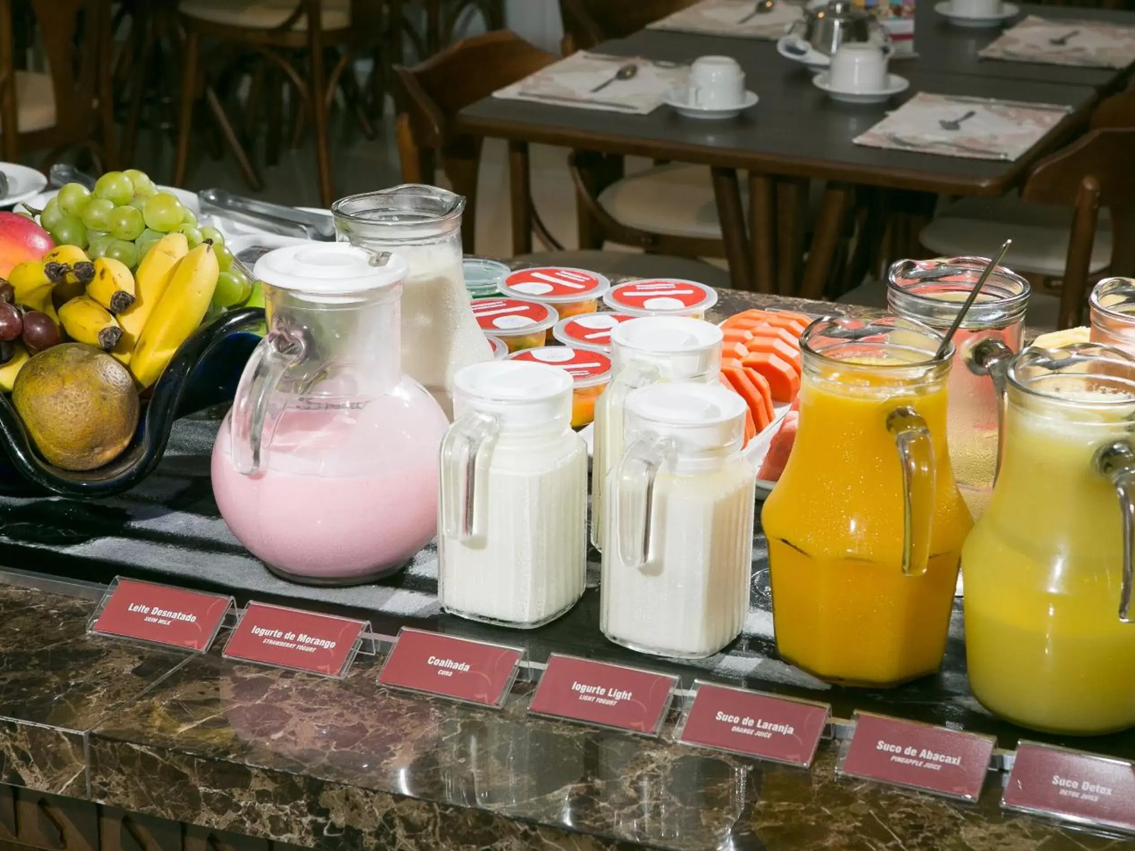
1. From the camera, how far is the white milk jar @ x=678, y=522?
161.4 centimetres.
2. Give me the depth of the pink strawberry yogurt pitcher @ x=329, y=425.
172.6 centimetres.
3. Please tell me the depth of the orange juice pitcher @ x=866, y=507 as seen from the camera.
158.6 centimetres.
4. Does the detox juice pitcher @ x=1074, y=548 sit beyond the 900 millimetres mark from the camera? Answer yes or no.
Yes.
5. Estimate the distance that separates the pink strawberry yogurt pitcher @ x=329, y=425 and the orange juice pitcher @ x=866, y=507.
40.1 centimetres.
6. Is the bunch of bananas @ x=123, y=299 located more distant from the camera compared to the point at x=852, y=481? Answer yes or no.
Yes.
